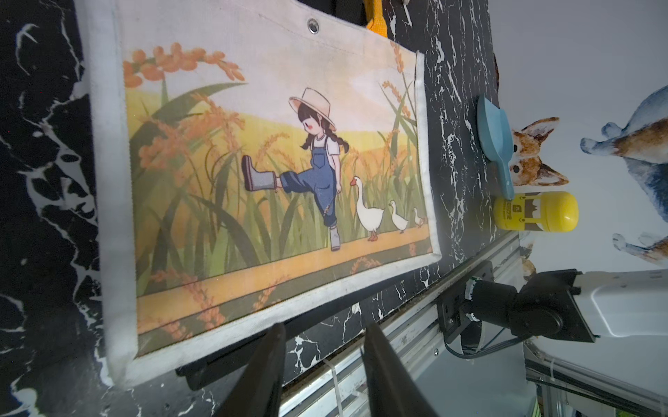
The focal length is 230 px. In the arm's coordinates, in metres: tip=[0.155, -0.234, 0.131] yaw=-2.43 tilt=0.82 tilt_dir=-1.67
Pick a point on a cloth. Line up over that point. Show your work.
Cloth: pixel (316, 181)
Going straight down, the gripper lands at: (246, 284)
Error right in the picture ≈ 0.062 m
Error up in the picture ≈ 0.077 m
Picture right, in the arm's axes = (cos(yaw), sin(yaw)) = (cos(-2.43), sin(-2.43)) = (-0.757, -0.653)
Picture up, in the arm's axes = (-sin(yaw), cos(yaw)) = (0.653, -0.757)
Move = error right × picture right + error up × picture up = 0.062 × (-0.757, -0.653) + 0.077 × (0.653, -0.757) = (0.003, -0.099) m
Target = tip + move = (0.155, -0.234) + (0.003, -0.099) = (0.158, -0.333) m
Distance to move = √(0.003² + (-0.099)²) = 0.099 m
Lined up before moving (within 0.02 m)? 0.099 ≥ 0.02, so no
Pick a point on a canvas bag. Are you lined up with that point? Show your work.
Canvas bag: pixel (219, 261)
Going straight down, the gripper lands at: (246, 284)
Error right in the picture ≈ -0.019 m
Error up in the picture ≈ 0.018 m
Picture right, in the arm's axes = (cos(yaw), sin(yaw)) = (cos(-2.43), sin(-2.43)) = (-0.757, -0.653)
Picture up, in the arm's axes = (-sin(yaw), cos(yaw)) = (0.653, -0.757)
Move = error right × picture right + error up × picture up = -0.019 × (-0.757, -0.653) + 0.018 × (0.653, -0.757) = (0.026, -0.001) m
Target = tip + move = (0.155, -0.234) + (0.026, -0.001) = (0.181, -0.235) m
Distance to move = √(0.026² + (-0.001)²) = 0.026 m
Lined up (within 0.02 m)? 0.026 ≥ 0.02, so no
